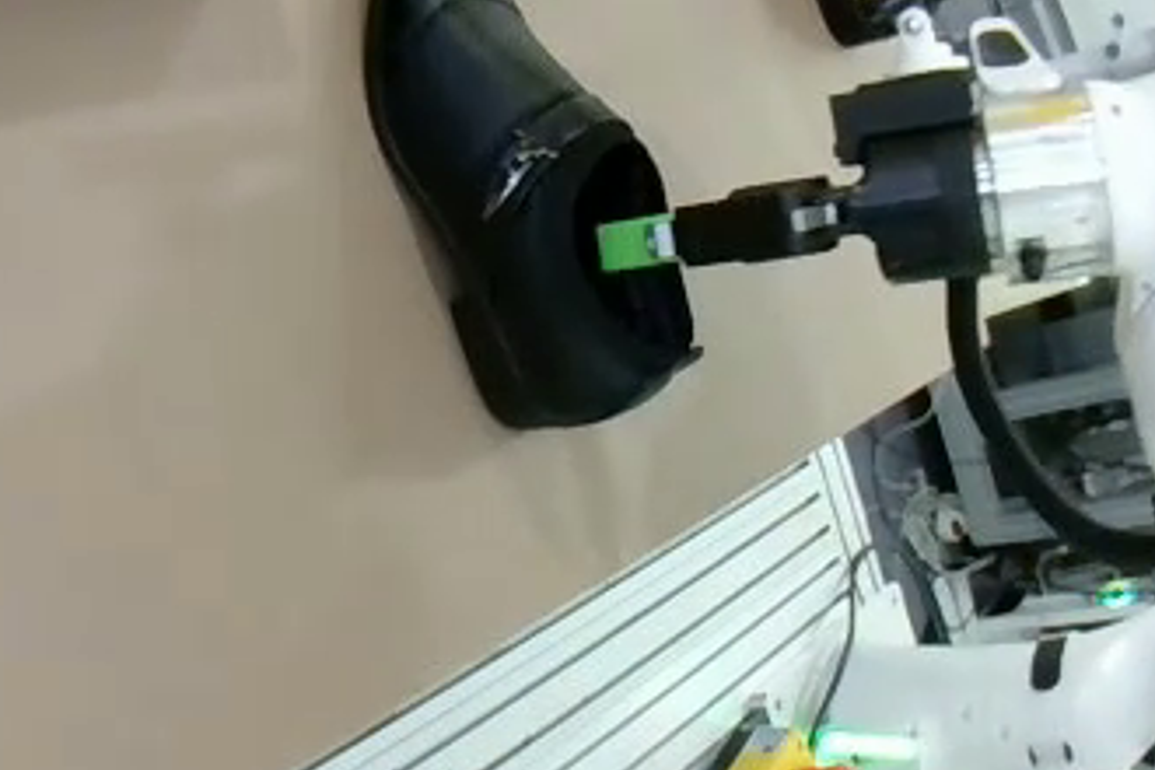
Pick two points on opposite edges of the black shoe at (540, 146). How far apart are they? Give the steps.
Physical span ≈ 10.2 cm
Opposite edges: (413, 199), (614, 117)
Apparent span = sqrt((614 - 413)^2 + (199 - 117)^2) = 217 px
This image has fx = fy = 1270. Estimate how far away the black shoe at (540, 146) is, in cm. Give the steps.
Depth = focal length * physical span / apparent span = 1270 * 10.2 / 217 = 59.7 cm
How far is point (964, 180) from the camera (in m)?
0.490
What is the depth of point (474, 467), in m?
0.601
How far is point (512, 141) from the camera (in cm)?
54.6
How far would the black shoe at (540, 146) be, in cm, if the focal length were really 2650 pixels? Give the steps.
Depth = focal length * physical span / apparent span = 2650 * 10.2 / 217 = 124.6 cm
